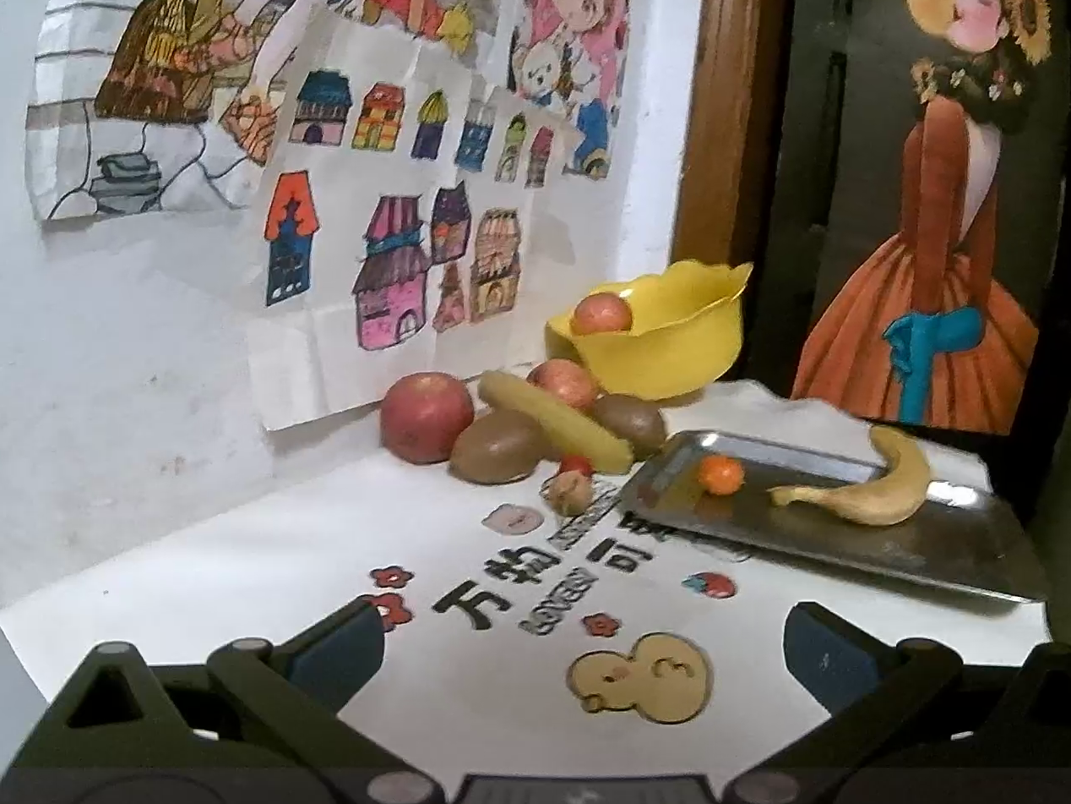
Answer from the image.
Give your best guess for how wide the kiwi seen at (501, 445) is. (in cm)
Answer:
A grasp on the kiwi seen at (501, 445) requires a jaw opening of about 6 centimeters.
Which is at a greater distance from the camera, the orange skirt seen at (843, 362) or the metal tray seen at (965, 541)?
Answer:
Between the orange skirt seen at (843, 362) and the metal tray seen at (965, 541), the greater distance from the camera belongs to the orange skirt.
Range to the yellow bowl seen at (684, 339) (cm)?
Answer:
The range from the camera to the yellow bowl seen at (684, 339) is 58 centimeters.
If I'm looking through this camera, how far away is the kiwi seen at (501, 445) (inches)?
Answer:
The distance between the lens and the kiwi seen at (501, 445) is 16 inches.
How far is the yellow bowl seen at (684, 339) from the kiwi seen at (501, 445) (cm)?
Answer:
The direct distance between the yellow bowl seen at (684, 339) and the kiwi seen at (501, 445) works out to 25 centimeters.
